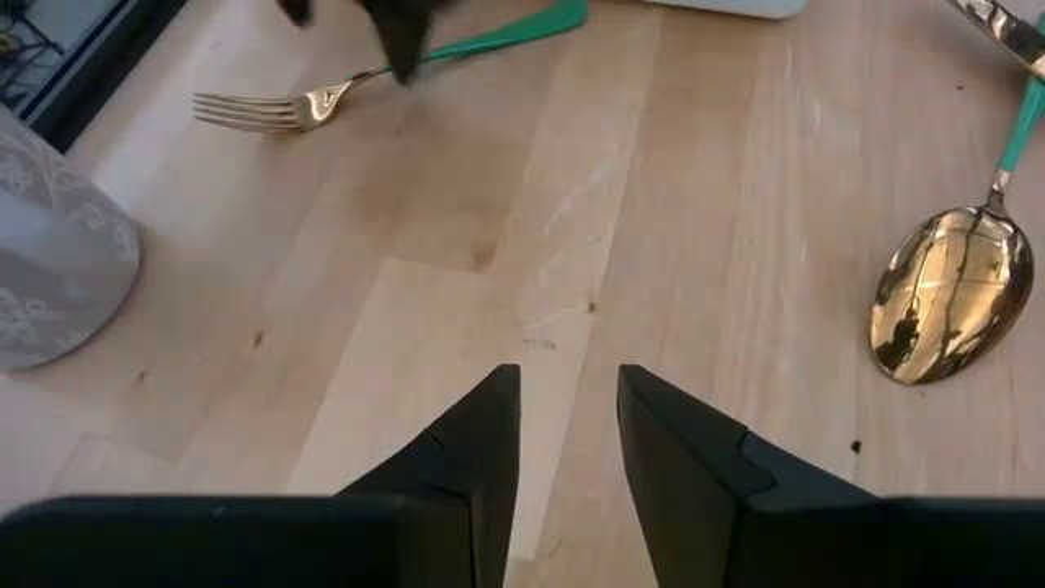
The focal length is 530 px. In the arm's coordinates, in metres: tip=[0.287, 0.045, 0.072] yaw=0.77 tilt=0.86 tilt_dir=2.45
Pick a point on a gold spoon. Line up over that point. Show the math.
Gold spoon: at (946, 294)
Going straight down, the gripper lands at: (585, 469)
Gap right in the picture ~ 0.123 m
Gap up in the picture ~ 0.051 m
Picture right, in the arm's axes = (cos(yaw), sin(yaw)) = (cos(0.77), sin(0.77)) = (0.718, 0.696)
Picture up, in the arm's axes = (-sin(yaw), cos(yaw)) = (-0.696, 0.718)
Move = gap right * picture right + gap up * picture up = 0.123 * (0.718, 0.696) + 0.051 * (-0.696, 0.718) = (0.053, 0.122) m
Goal = tip + move = (0.287, 0.045) + (0.053, 0.122) = (0.340, 0.167) m
Distance to move = sqrt(0.053**2 + 0.122**2) = 0.133 m
Lined up before the move (within 0.02 m)? 0.133 >= 0.02, so no
